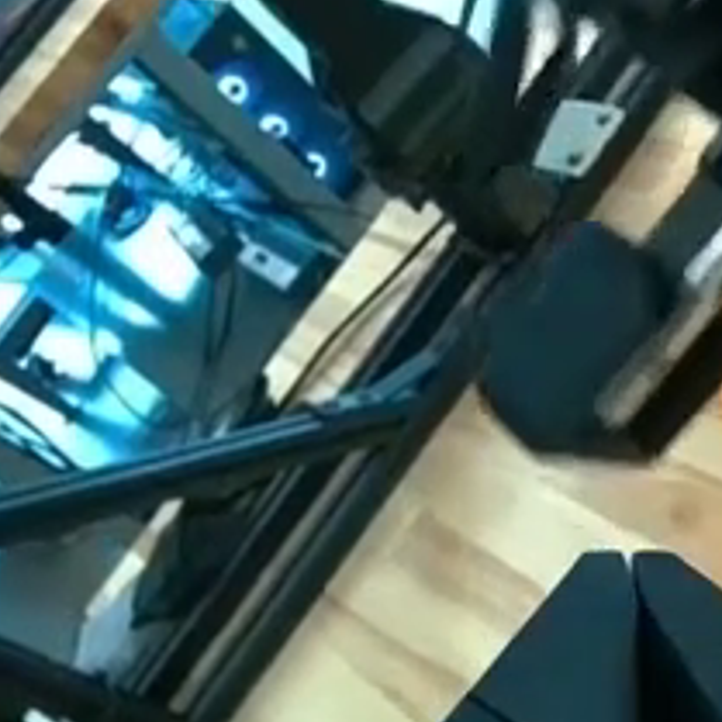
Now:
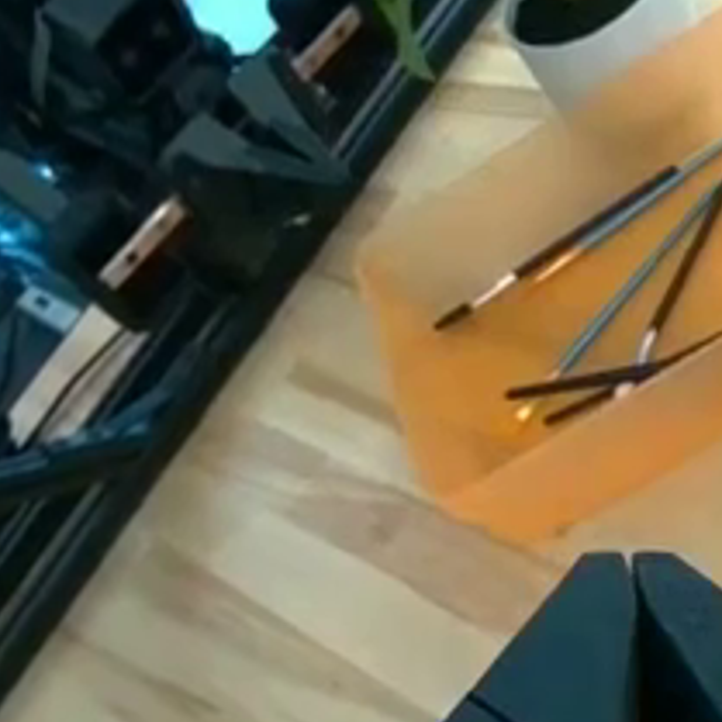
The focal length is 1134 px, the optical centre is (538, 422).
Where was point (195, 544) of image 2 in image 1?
[462, 517]
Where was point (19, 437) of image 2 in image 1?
[275, 396]
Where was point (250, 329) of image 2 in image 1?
[521, 290]
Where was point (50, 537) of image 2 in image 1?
[312, 501]
